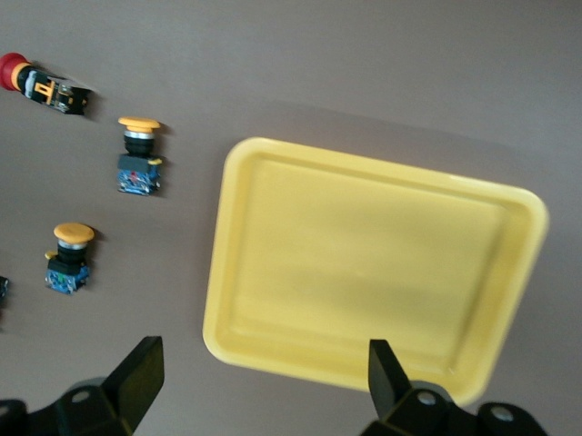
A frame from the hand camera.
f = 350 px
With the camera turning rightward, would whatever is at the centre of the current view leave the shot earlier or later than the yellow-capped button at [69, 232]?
later

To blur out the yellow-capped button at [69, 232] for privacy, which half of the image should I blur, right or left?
left

